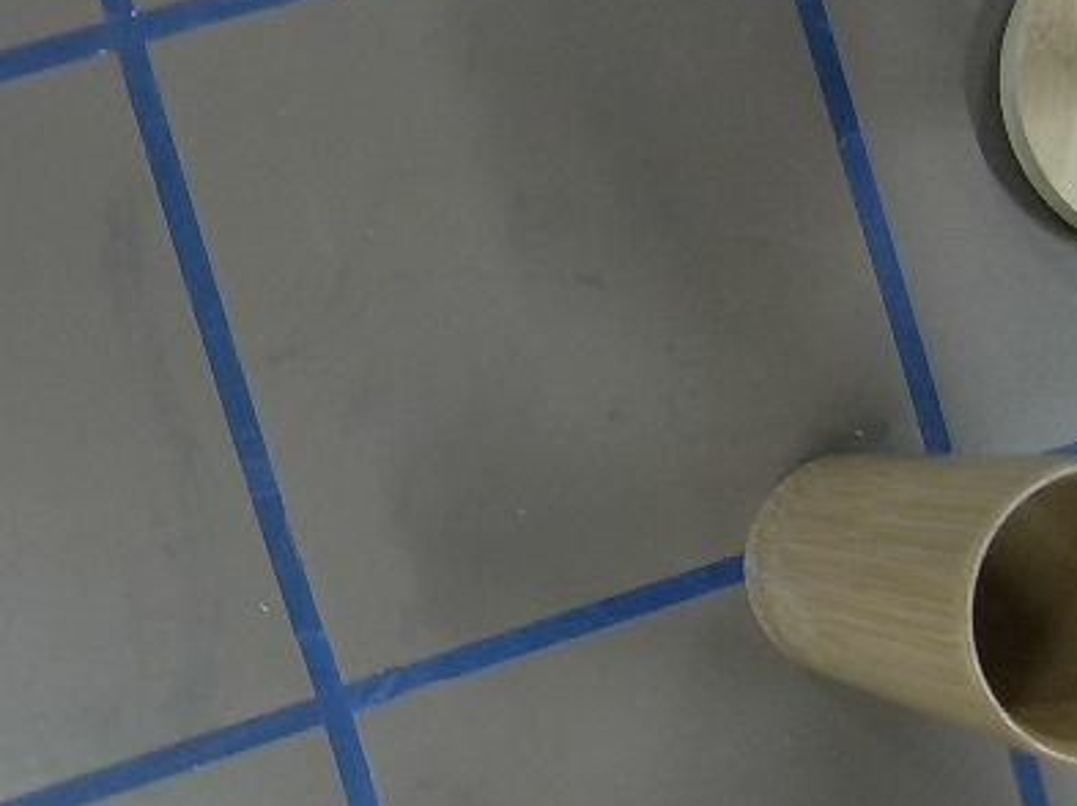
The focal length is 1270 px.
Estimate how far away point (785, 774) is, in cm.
45.3
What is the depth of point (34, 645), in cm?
41.9
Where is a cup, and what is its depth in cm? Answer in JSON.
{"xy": [1037, 601], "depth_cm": 40.6}
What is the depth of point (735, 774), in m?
0.451
